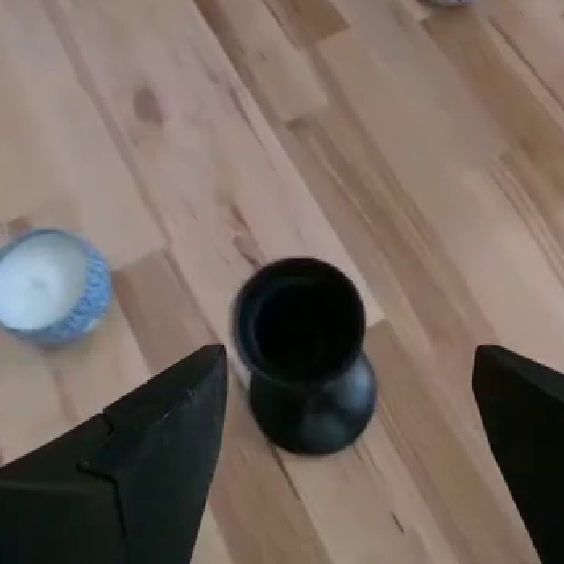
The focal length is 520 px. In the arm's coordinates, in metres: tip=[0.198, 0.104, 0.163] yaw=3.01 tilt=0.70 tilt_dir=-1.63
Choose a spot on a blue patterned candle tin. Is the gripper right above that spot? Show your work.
Blue patterned candle tin: at (49, 279)
Spot straight below the gripper: (352, 420)
Offset right in the picture: about -0.160 m
Offset up in the picture: about 0.071 m
Picture right, in the arm's axes = (cos(yaw), sin(yaw)) = (cos(3.01), sin(3.01)) = (-0.991, 0.131)
Picture up, in the arm's axes = (-sin(yaw), cos(yaw)) = (-0.131, -0.991)
Move = offset right * picture right + offset up * picture up = -0.160 * (-0.991, 0.131) + 0.071 * (-0.131, -0.991) = (0.149, -0.091) m
Goal = tip + move = (0.198, 0.104) + (0.149, -0.091) = (0.347, 0.013) m
Length of the move = sqrt(0.149^2 + (-0.091)^2) = 0.175 m
Lined up (within 0.02 m)? 0.175 >= 0.02, so no
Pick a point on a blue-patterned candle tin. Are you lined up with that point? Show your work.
Blue-patterned candle tin: at (60, 332)
Spot straight below the gripper: (352, 420)
Offset right in the picture: about -0.153 m
Offset up in the picture: about 0.043 m
Picture right, in the arm's axes = (cos(yaw), sin(yaw)) = (cos(3.01), sin(3.01)) = (-0.991, 0.131)
Picture up, in the arm's axes = (-sin(yaw), cos(yaw)) = (-0.131, -0.991)
Move = offset right * picture right + offset up * picture up = -0.153 * (-0.991, 0.131) + 0.043 * (-0.131, -0.991) = (0.146, -0.063) m
Goal = tip + move = (0.198, 0.104) + (0.146, -0.063) = (0.344, 0.041) m
Length of the move = sqrt(0.146^2 + (-0.063)^2) = 0.159 m
Lined up (within 0.02 m)? 0.159 >= 0.02, so no
